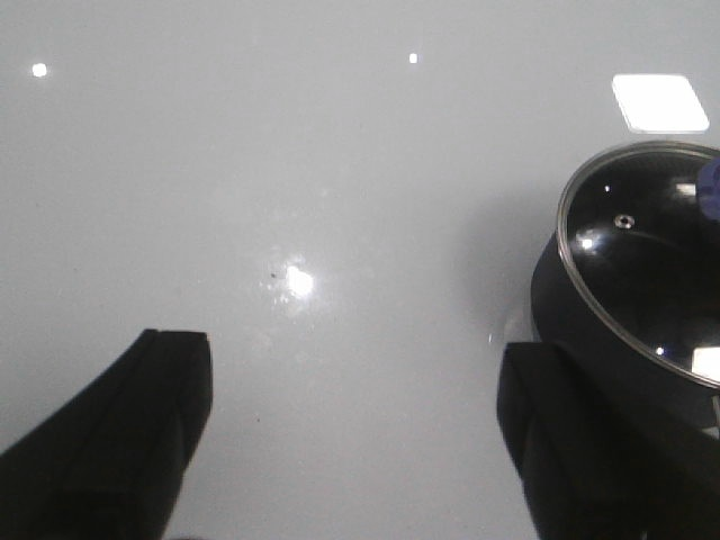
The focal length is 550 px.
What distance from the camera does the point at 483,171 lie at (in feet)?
1.556

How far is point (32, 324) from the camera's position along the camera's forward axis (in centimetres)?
38.5

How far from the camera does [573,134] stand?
19.70 inches

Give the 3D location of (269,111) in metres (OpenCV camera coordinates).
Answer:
(-0.084, -0.122, 0.508)

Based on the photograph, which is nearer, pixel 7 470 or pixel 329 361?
pixel 7 470

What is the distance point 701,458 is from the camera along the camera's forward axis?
0.071m

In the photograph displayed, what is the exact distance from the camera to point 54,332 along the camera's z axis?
1.255 ft

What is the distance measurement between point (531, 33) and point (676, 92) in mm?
153

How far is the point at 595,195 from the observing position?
0.362 metres

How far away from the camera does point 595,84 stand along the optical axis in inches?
21.21

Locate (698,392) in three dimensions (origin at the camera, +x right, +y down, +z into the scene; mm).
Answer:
(173, 76, 286)

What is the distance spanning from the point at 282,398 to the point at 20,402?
16.7cm

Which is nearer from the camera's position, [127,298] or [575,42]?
[127,298]

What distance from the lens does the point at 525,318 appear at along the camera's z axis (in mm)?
397

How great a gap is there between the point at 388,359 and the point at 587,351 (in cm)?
12.6

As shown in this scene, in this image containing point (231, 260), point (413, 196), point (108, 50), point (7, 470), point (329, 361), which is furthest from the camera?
point (108, 50)

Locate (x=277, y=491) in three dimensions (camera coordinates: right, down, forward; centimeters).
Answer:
(-5.0, 14.6, 33.0)

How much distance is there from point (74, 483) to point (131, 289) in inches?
14.11

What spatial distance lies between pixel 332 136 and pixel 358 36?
0.145m

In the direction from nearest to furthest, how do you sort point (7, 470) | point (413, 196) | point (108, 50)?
1. point (7, 470)
2. point (413, 196)
3. point (108, 50)

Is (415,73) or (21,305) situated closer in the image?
(21,305)

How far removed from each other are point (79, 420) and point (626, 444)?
0.078 meters

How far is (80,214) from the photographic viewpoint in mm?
437
